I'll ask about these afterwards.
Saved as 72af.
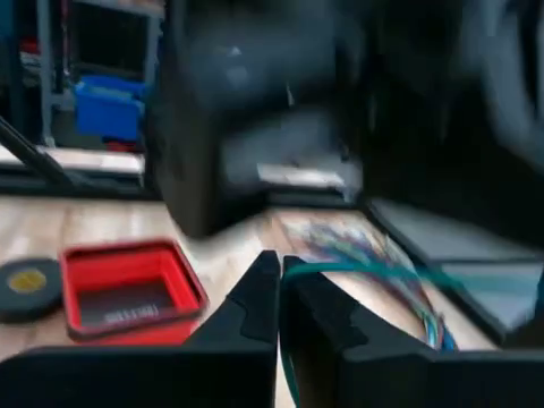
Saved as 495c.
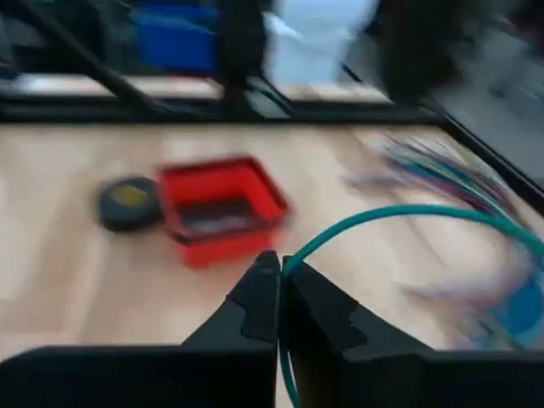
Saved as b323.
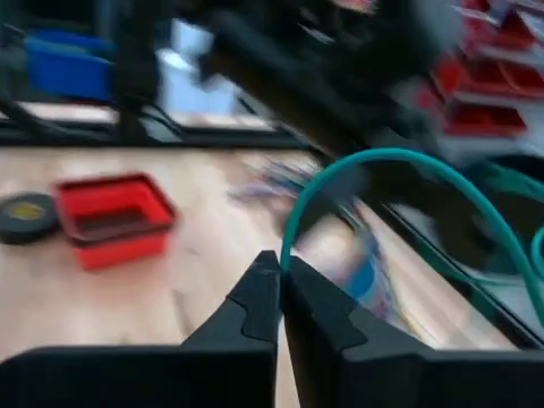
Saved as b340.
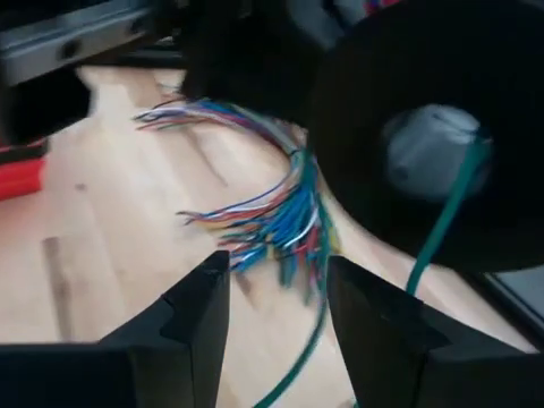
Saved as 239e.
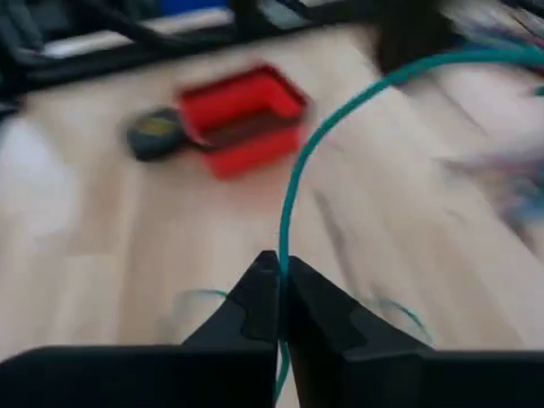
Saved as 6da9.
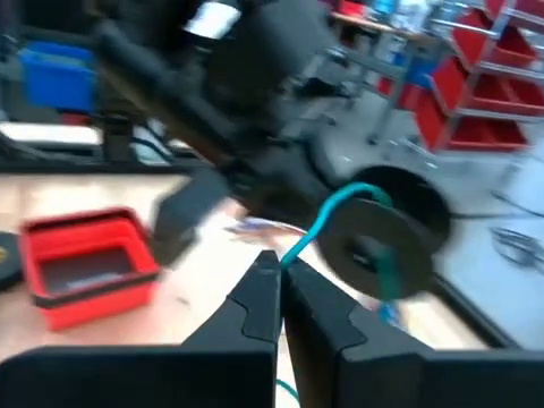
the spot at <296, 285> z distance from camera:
8cm
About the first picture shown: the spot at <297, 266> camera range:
9cm
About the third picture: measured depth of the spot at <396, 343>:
6cm
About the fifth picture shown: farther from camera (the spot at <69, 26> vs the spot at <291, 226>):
the spot at <69, 26>
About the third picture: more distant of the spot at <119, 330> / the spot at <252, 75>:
the spot at <119, 330>
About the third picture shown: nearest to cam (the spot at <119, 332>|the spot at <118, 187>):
the spot at <119, 332>
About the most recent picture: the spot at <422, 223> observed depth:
19cm
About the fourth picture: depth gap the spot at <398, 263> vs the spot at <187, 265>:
8cm
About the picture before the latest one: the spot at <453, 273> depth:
26cm
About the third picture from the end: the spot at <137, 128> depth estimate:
42cm
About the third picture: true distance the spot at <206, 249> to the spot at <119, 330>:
15cm
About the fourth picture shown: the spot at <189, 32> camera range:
11cm
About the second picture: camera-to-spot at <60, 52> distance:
46cm
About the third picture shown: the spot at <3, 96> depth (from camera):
50cm
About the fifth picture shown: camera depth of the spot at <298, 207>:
32cm
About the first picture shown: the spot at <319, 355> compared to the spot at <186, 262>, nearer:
the spot at <319, 355>
